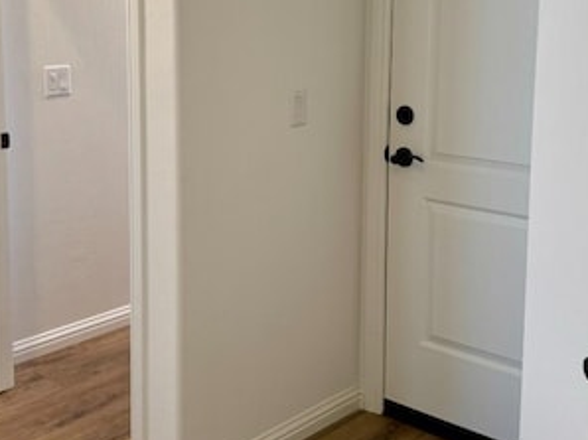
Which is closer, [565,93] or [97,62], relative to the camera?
[565,93]

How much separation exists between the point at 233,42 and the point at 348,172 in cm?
73

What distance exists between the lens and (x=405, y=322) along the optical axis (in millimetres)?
3087

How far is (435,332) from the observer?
302 cm

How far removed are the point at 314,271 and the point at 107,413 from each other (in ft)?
3.04

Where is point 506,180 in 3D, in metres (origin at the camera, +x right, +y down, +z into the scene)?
(0.66, -0.13, 2.74)

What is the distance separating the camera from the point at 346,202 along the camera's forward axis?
9.81 feet

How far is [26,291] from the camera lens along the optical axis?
3.49m

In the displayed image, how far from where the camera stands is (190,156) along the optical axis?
239 centimetres

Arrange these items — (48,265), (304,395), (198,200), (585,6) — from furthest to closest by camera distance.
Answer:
(48,265)
(304,395)
(198,200)
(585,6)

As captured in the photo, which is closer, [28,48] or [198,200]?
[198,200]

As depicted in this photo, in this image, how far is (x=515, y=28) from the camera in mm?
2612

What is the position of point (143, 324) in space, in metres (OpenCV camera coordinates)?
(-0.44, 0.30, 2.53)

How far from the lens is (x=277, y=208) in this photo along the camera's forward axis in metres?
2.72

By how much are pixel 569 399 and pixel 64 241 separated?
2.41 meters

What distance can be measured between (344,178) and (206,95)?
2.41 feet

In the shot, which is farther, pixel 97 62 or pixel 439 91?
pixel 97 62

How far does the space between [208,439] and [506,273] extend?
106 cm

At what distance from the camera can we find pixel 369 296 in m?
3.12

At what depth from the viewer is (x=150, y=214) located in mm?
2438

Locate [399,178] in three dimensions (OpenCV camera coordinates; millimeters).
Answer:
(360, -146, 2978)

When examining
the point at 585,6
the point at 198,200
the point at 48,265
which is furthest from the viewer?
the point at 48,265

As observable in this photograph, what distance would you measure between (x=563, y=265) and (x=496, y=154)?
1.12m
